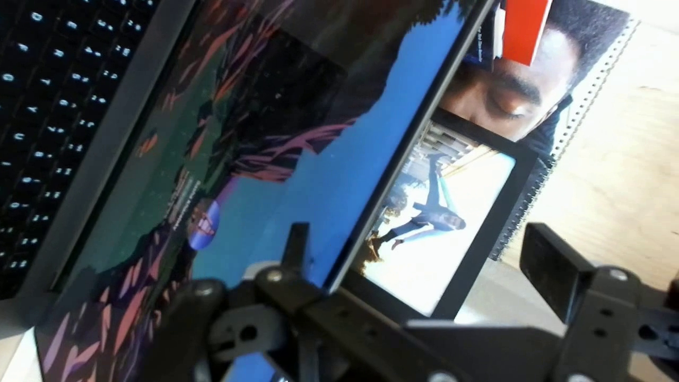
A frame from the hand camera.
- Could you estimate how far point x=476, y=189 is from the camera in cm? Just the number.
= 33.5
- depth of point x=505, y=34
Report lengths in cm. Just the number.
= 35.2
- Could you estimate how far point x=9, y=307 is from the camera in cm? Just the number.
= 27.3
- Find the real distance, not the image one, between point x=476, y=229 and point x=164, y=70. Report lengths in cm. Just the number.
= 27.4
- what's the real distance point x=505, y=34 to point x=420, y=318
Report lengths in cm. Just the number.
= 26.0
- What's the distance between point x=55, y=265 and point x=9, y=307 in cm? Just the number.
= 3.7
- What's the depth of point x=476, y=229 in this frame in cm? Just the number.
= 31.9
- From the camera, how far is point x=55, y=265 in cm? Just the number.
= 29.3
